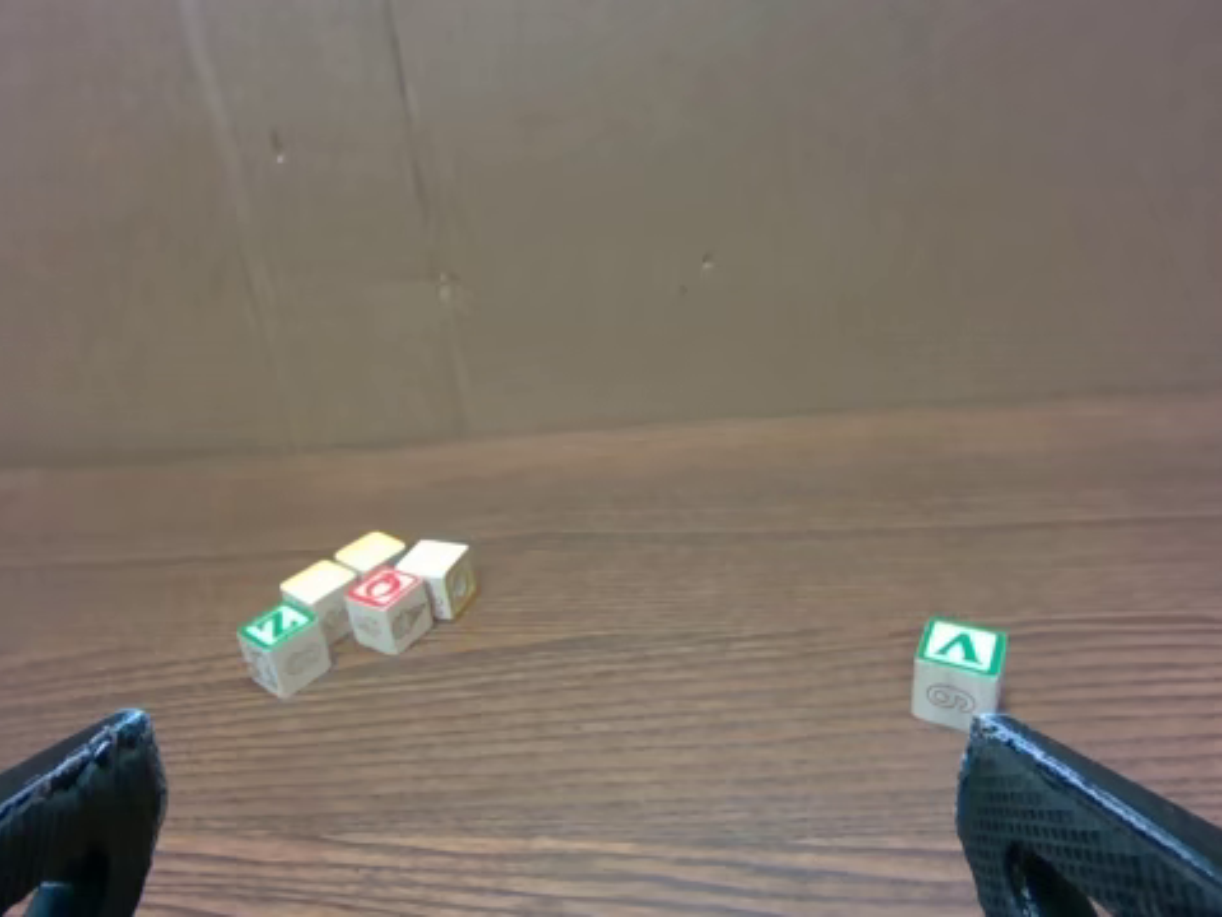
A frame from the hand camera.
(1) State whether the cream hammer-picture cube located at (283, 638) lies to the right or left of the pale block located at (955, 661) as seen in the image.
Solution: Left
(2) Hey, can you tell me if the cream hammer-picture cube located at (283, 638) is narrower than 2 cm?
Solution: Nope
